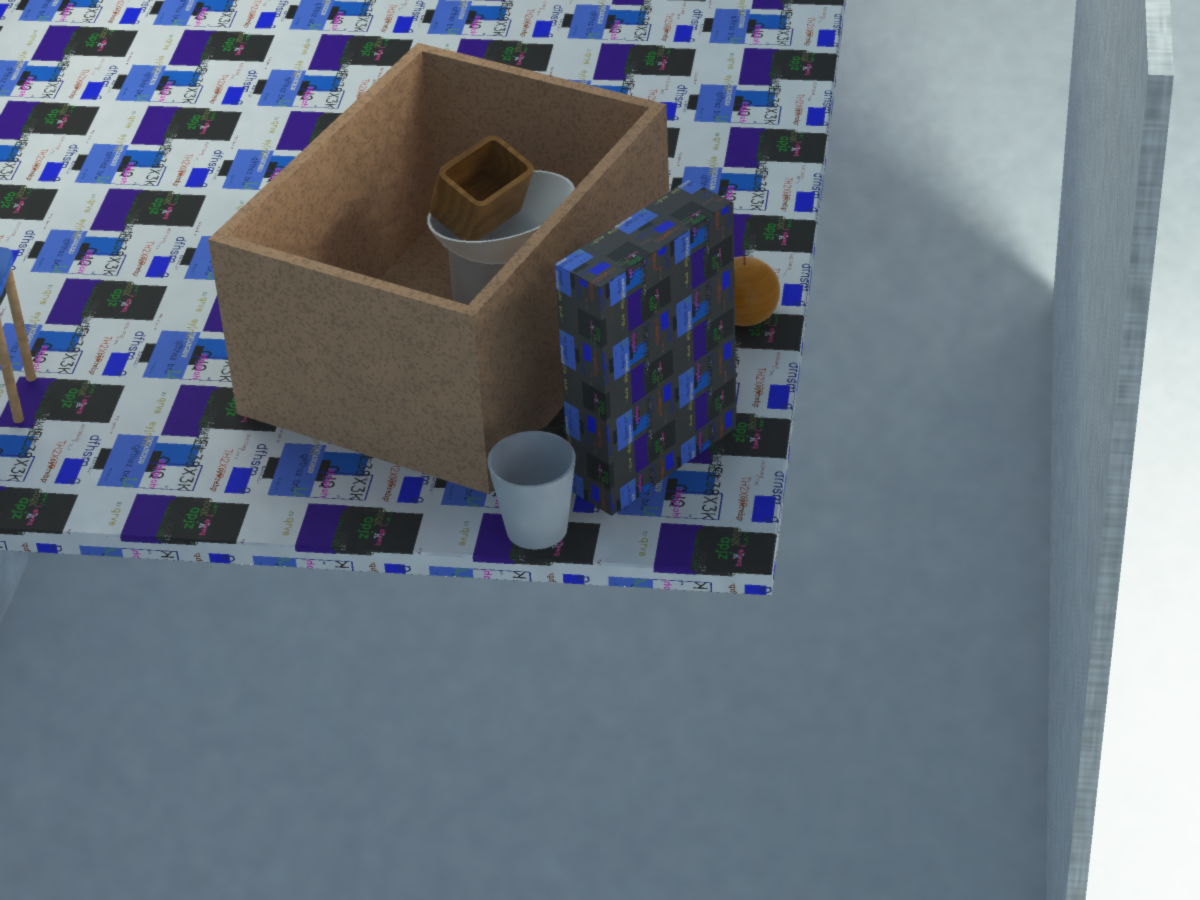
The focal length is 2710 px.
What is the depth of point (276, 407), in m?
2.759
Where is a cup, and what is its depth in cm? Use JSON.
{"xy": [533, 486], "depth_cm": 255.0}
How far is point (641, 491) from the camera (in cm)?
266.6
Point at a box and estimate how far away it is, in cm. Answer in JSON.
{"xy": [648, 344], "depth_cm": 256.6}
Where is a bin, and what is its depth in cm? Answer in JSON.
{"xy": [481, 188], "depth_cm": 284.3}
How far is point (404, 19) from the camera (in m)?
3.388
